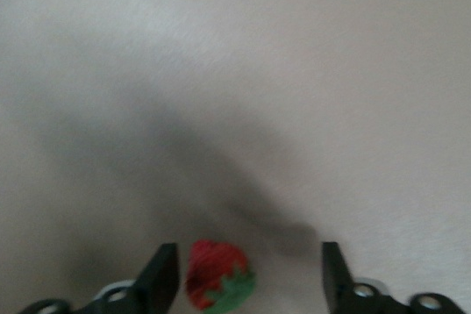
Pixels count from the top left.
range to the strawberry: 15.6 centimeters
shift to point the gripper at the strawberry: 1.3 centimeters to the left, 0.7 centimeters down
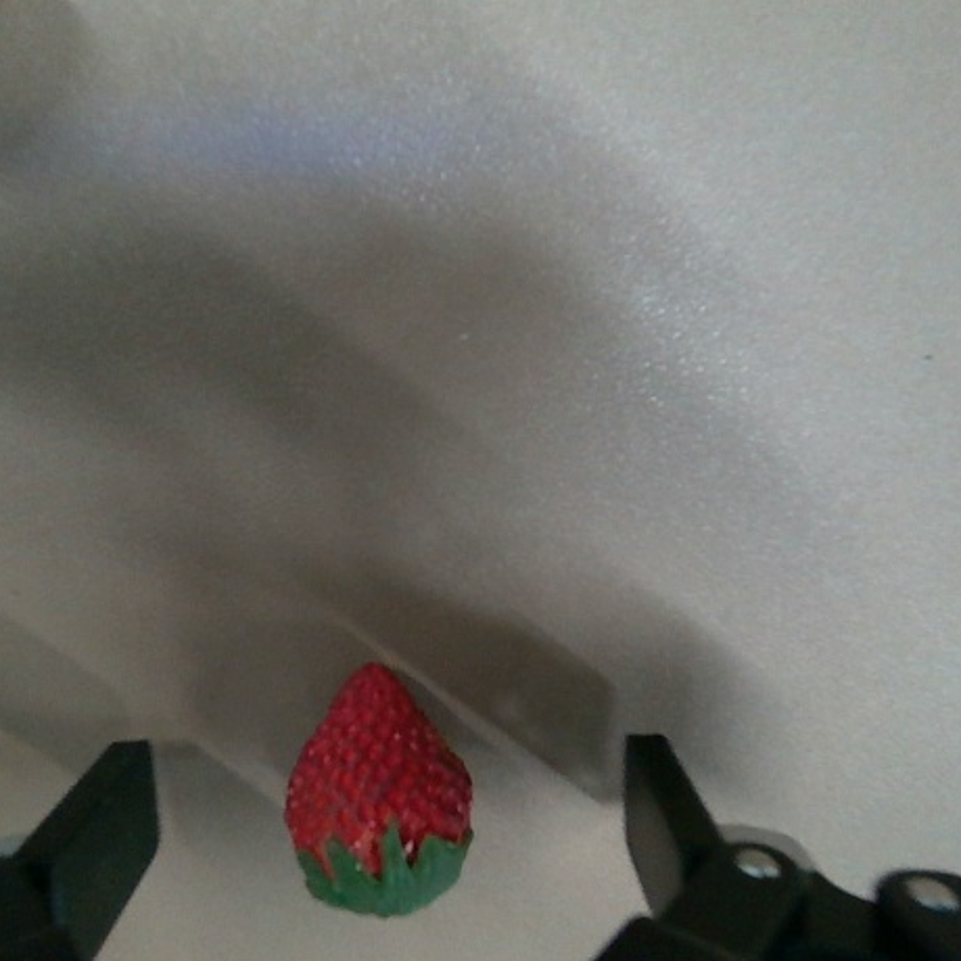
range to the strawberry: 12.8 centimeters
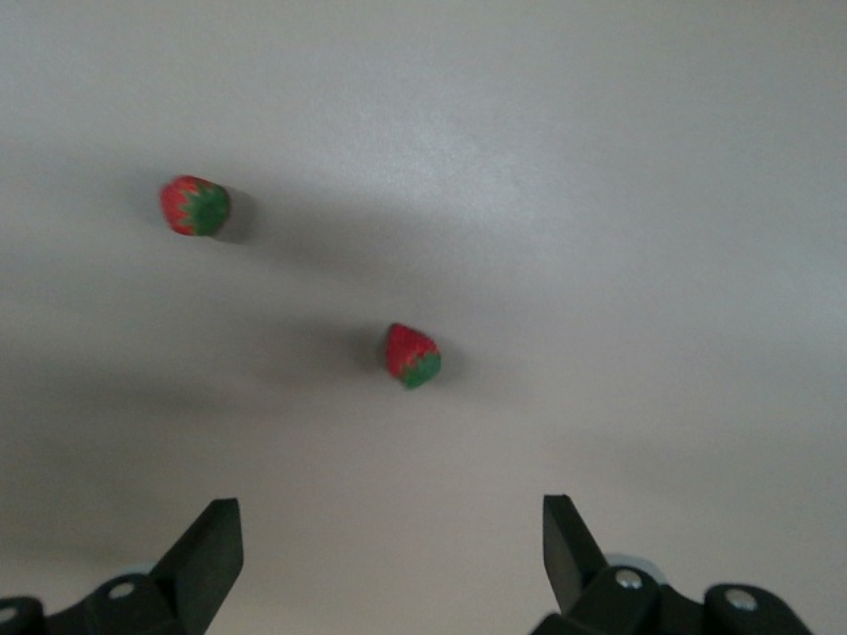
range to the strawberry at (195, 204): 26.2 centimeters
